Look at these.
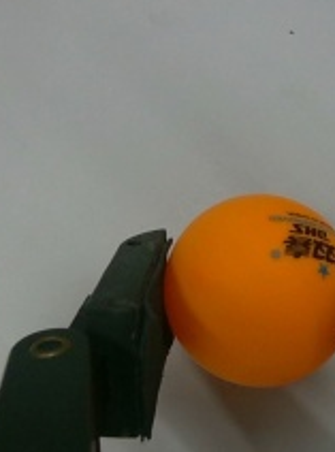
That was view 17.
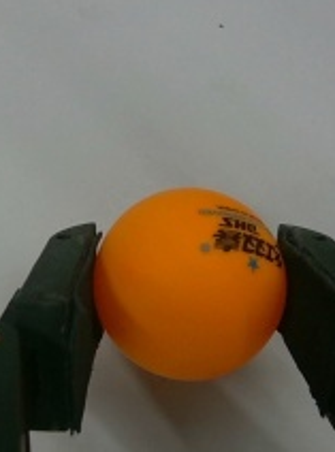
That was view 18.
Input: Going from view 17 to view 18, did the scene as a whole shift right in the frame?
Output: no
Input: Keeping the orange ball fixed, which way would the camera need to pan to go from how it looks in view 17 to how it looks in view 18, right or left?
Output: right
